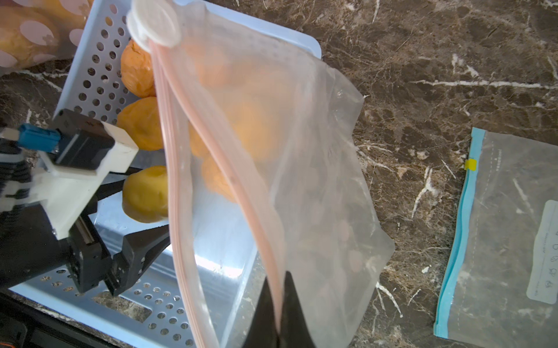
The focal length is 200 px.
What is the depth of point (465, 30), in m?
0.276
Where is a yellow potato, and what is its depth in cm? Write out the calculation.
Position in the image: (146, 185)
Endpoints: (145, 169), (145, 222)
Size in the image = 222 - 169 = 53 px
True size ≈ 6.1 cm
Depth = focal length · true size / size in the image = 200 · 6.1 / 53 = 23.0 cm
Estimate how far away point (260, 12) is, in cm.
29.1
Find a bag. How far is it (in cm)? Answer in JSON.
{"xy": [497, 303], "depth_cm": 26.0}
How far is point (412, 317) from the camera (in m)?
0.265
